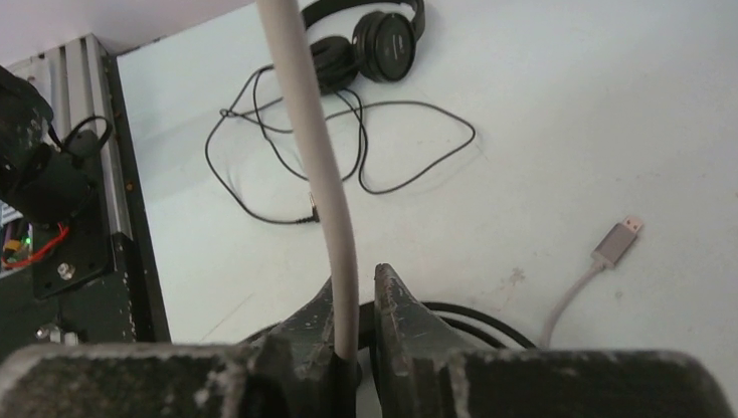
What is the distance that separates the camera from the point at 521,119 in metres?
0.414

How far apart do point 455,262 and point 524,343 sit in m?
0.079

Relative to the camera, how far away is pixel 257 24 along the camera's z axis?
0.560 metres

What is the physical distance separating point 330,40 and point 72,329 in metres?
0.364

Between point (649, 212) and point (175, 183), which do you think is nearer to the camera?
point (649, 212)

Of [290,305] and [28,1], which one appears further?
[28,1]

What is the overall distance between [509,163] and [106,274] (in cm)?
37.4

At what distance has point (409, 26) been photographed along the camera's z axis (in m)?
0.447

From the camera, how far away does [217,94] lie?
49.8 cm

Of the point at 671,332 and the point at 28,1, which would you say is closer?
the point at 671,332

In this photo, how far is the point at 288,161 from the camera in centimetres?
42.6

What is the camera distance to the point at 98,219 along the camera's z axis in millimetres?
408

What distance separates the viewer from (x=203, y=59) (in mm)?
538

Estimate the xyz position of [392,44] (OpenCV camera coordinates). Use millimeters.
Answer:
(24, -164, 436)

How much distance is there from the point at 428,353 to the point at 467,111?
0.384 metres

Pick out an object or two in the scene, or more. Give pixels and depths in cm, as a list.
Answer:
- small thin black headphones [378,35]: 41.8 cm
- black rail [148,271]: 39.4 cm

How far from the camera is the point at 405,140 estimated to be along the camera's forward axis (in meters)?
0.420

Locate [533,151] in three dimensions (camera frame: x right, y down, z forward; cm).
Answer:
(14.8, -5.2, 39.1)
